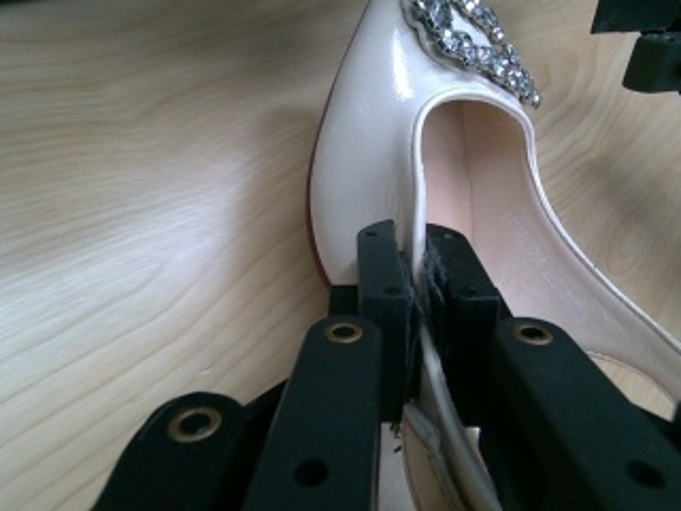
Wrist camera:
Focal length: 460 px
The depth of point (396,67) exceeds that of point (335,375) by 4.7 cm.
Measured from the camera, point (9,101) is 14.3 cm away.
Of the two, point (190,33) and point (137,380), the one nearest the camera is point (137,380).
